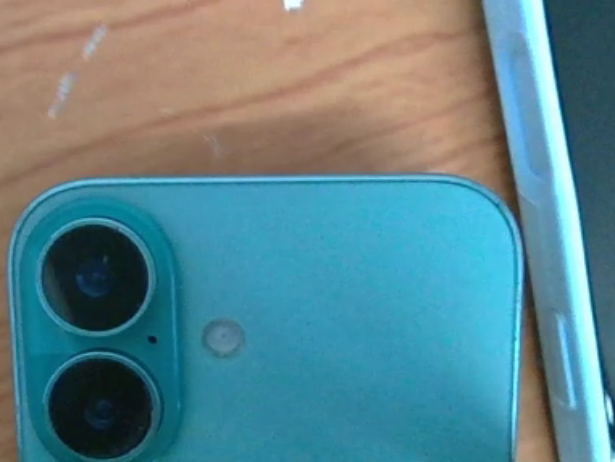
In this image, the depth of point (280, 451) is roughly 8.4 centimeters.
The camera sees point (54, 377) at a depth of 7.9 centimeters.
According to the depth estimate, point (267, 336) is 8.3 centimeters from the camera.
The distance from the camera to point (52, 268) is 7.8 centimeters.
